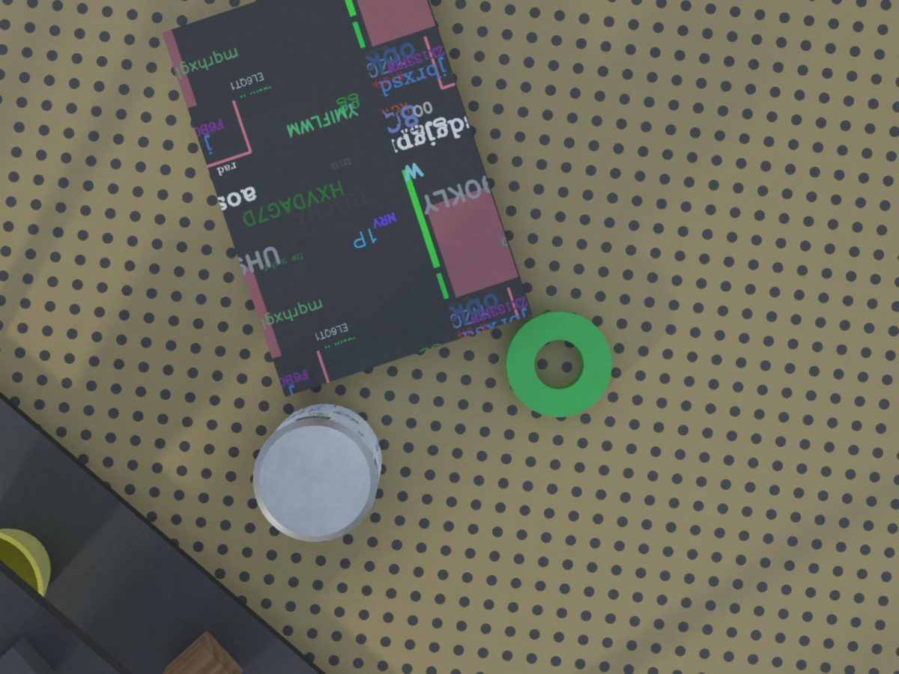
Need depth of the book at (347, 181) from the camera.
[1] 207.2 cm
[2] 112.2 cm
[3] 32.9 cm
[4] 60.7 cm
2
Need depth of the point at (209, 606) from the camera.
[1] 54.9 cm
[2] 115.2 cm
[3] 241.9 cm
2
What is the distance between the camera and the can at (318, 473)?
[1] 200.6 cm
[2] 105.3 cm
2
